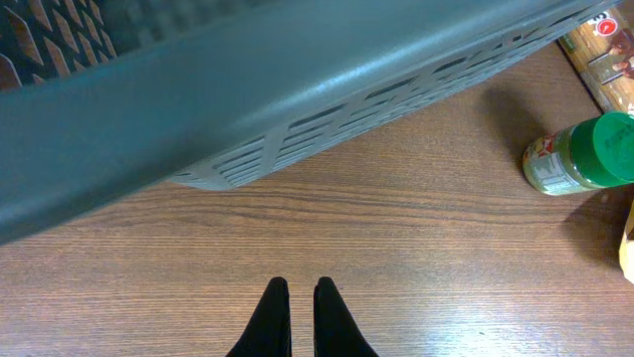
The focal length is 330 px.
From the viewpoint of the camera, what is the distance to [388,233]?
327 millimetres

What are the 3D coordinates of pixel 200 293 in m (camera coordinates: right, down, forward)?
(-0.104, 0.102, 0.290)

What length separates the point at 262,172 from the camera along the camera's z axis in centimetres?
26.9

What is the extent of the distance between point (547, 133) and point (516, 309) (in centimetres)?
20.4

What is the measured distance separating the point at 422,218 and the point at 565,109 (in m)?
0.235

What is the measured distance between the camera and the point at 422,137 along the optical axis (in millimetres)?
354

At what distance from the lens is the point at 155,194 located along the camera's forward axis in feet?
0.986

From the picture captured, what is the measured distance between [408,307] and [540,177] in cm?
19.5

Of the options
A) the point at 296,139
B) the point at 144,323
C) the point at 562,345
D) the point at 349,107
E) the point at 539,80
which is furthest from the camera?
the point at 539,80

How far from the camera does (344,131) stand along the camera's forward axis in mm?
222

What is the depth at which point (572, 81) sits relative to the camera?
40.1cm

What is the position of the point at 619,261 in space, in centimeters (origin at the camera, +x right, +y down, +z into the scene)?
(33.6, 9.3, 35.9)

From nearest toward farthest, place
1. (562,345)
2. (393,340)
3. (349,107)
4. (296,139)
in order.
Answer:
(349,107), (296,139), (393,340), (562,345)

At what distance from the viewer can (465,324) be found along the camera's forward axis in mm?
320

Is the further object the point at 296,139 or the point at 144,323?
the point at 144,323

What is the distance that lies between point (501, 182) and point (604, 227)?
0.434 feet

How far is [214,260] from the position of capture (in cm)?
29.7

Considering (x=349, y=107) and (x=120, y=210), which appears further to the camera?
(x=120, y=210)

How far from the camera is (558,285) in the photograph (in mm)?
343

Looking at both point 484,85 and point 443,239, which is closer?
point 443,239

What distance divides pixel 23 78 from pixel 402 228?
30.1 cm

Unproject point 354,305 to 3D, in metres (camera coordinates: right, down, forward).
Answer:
(0.035, 0.120, 0.308)

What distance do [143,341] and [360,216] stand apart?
0.730 ft
